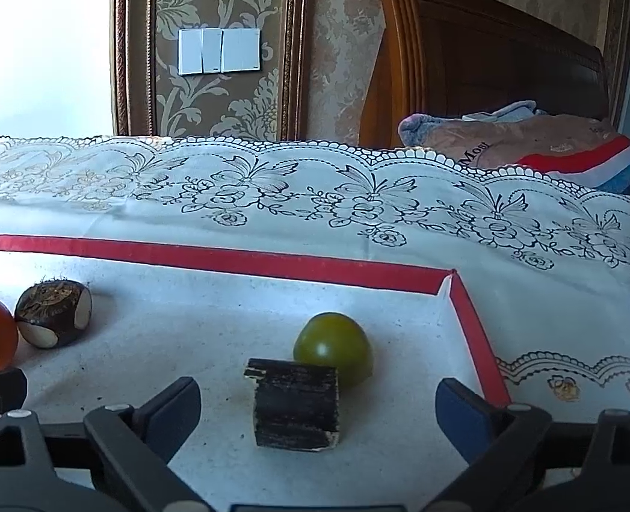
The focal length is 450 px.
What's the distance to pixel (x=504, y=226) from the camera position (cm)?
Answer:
37.4 centimetres
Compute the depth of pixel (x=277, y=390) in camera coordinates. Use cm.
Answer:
15.0 centimetres
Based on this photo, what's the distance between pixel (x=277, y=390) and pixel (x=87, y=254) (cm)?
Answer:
15.2 centimetres
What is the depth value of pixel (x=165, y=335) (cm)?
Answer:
21.6 centimetres
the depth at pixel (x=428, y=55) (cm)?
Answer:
103.3 centimetres
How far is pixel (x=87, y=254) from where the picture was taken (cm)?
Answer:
23.3 centimetres
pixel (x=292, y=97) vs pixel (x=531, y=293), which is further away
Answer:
pixel (x=292, y=97)
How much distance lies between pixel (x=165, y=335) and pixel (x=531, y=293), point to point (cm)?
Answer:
23.0 centimetres
